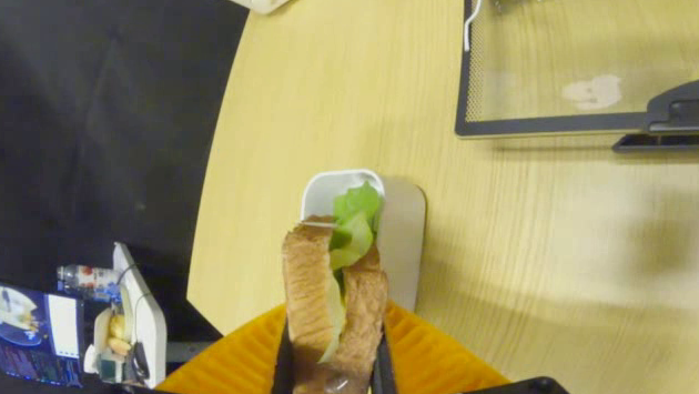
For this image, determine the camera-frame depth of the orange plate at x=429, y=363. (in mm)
About 97 millimeters.

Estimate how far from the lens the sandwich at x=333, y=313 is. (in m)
About 0.110 meters.

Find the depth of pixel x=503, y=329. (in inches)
About 7.1 inches.

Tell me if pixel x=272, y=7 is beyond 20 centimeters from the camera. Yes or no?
Yes.

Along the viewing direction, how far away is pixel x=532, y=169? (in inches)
About 7.2 inches.

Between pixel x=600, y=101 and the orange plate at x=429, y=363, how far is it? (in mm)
About 166 millimeters.

